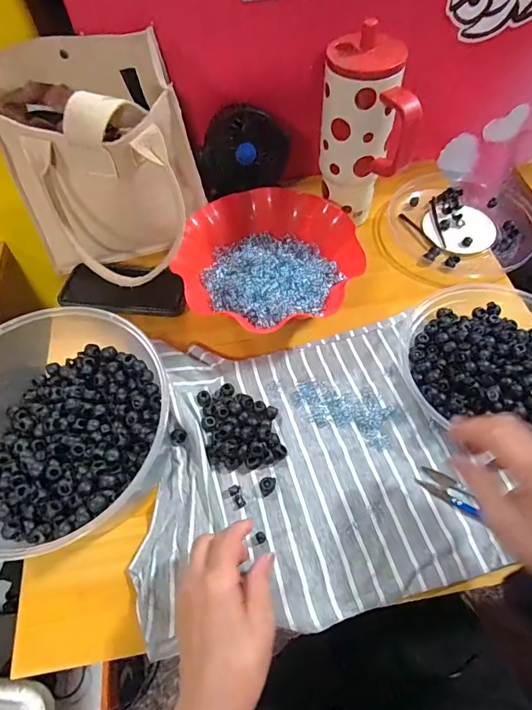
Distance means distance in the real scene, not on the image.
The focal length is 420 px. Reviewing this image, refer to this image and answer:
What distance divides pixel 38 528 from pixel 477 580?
38.6 centimetres

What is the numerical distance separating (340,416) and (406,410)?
7.2cm

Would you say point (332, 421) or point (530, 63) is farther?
point (530, 63)

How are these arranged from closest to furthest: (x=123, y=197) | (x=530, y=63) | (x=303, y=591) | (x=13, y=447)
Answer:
(x=303, y=591)
(x=13, y=447)
(x=123, y=197)
(x=530, y=63)

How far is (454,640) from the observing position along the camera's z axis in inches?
17.59

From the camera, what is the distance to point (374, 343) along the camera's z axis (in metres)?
0.508

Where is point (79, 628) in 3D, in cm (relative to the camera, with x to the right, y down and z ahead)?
(-16.1, 23.7, 36.8)

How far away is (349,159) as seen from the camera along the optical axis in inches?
20.50

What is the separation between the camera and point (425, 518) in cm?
40.5

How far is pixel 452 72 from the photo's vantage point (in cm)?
58.4

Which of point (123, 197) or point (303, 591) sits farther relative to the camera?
point (123, 197)

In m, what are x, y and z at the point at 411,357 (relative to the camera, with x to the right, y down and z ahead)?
(0.162, 0.003, 0.474)

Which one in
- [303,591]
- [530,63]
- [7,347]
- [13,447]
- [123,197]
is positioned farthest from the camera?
[7,347]

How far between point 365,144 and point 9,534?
21.44 inches

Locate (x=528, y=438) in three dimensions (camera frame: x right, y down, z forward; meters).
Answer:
(0.197, 0.063, 0.318)

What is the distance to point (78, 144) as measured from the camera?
394 mm

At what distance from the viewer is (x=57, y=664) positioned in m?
0.355

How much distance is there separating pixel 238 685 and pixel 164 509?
167 millimetres

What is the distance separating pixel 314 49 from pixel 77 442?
0.546 m

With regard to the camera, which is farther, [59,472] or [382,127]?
[382,127]

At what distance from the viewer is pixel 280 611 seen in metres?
0.370

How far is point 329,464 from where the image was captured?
0.437 m

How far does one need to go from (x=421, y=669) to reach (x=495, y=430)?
29.2 cm
